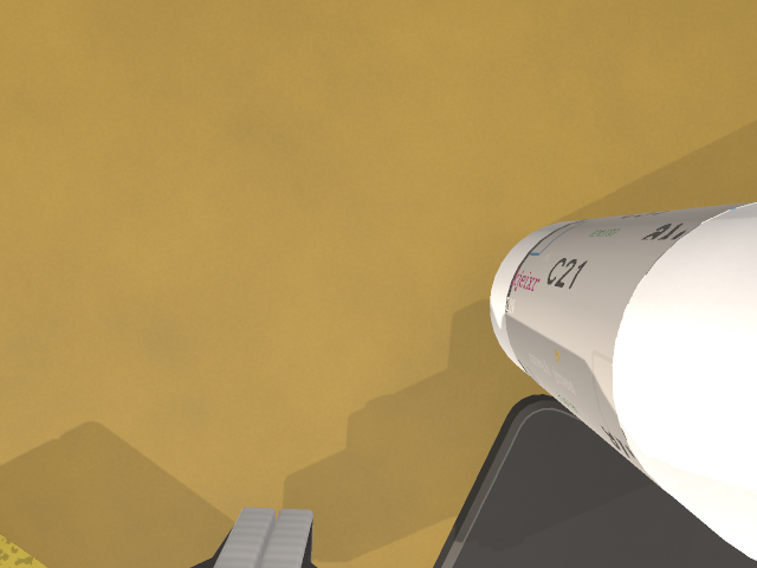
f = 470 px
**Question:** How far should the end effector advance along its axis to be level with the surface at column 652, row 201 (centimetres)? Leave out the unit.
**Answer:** 1.2

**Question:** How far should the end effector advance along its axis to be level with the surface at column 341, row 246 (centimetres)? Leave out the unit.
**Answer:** 1.0

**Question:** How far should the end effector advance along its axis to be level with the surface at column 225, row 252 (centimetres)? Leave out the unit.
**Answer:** 0.9

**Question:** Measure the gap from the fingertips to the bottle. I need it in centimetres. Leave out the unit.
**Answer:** 11.2

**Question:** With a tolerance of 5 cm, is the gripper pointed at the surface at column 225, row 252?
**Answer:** No

